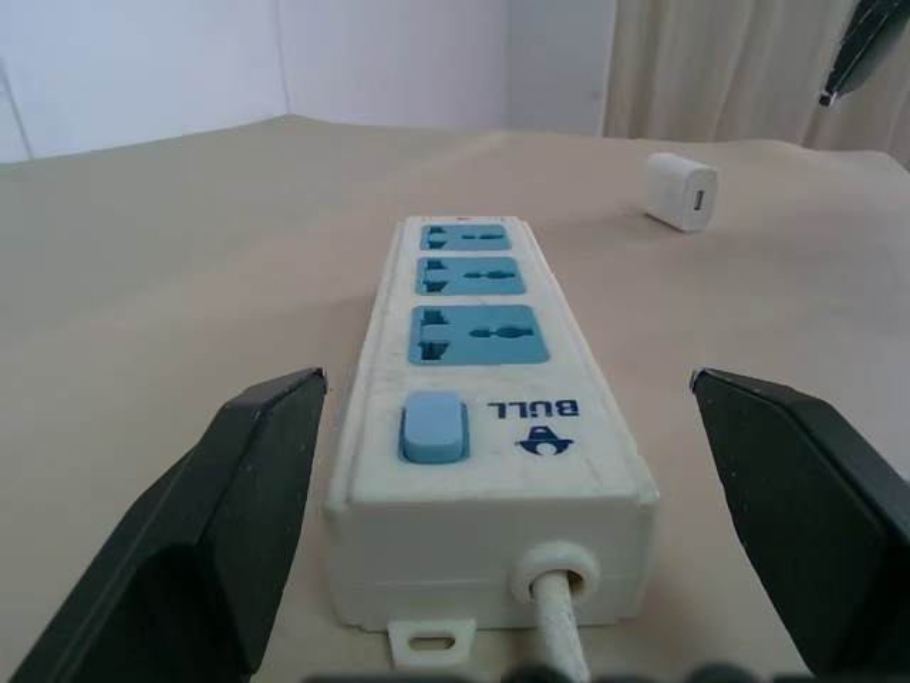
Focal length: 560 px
The physical width of the blue switch comes out to 0.011m.
